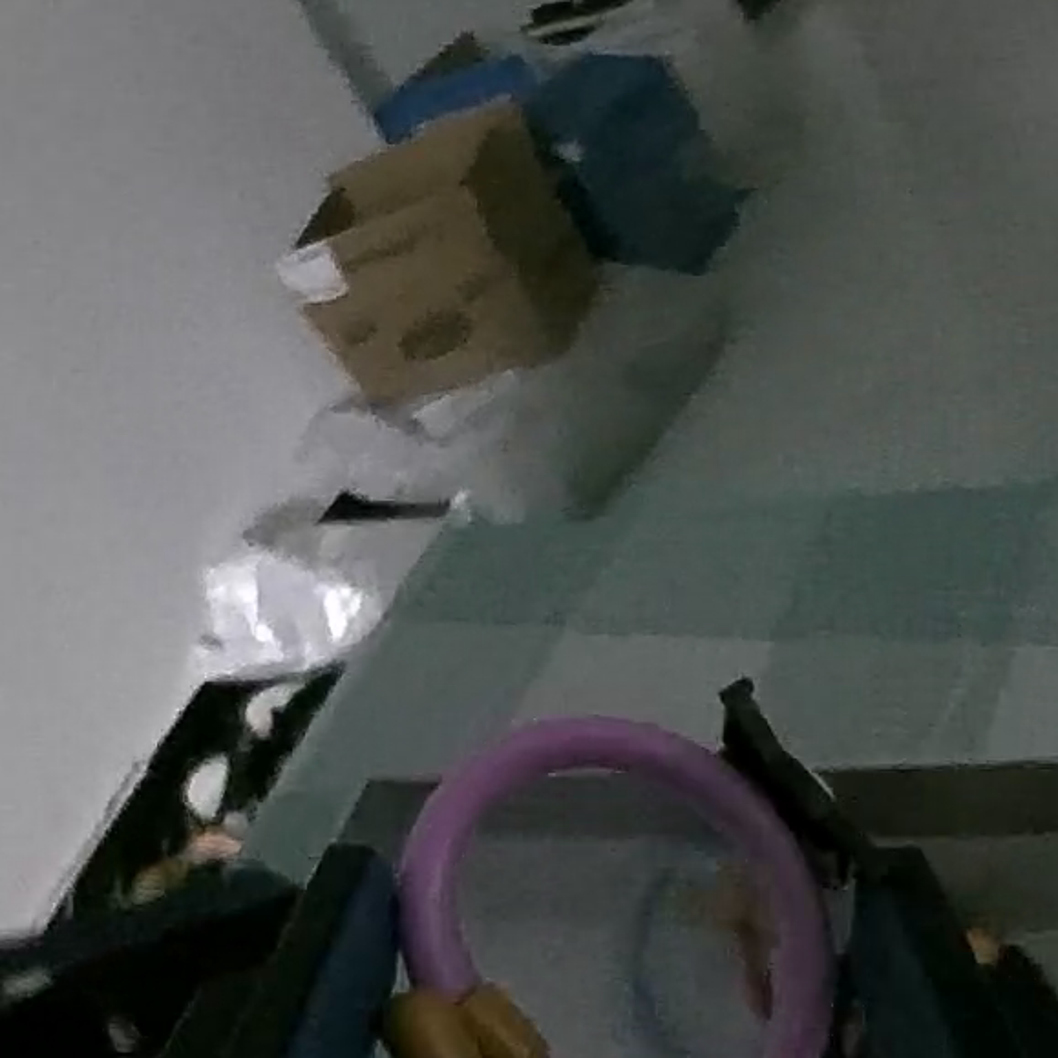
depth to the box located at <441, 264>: 1093 millimeters
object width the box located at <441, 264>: 293 millimeters
